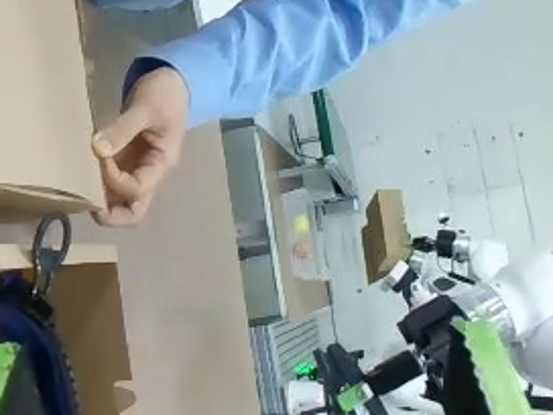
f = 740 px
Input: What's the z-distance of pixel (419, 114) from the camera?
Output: approximately 384.6 centimetres
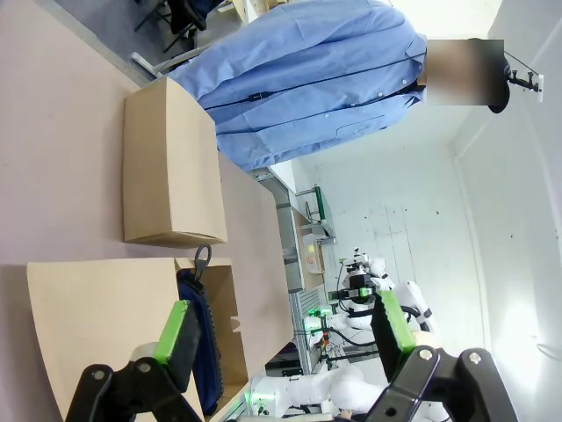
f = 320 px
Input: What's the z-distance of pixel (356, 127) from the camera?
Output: approximately 92.2 centimetres
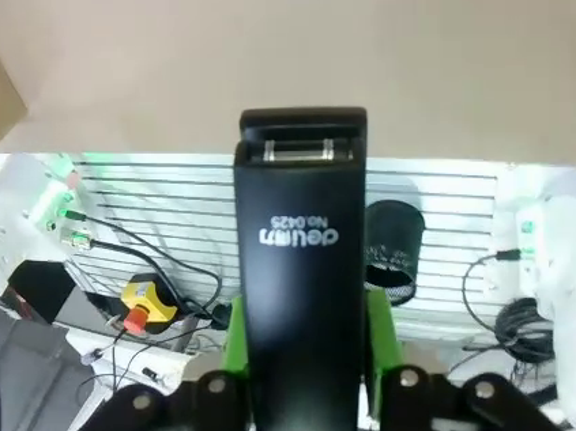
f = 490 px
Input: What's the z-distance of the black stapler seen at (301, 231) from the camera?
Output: approximately 10.9 centimetres
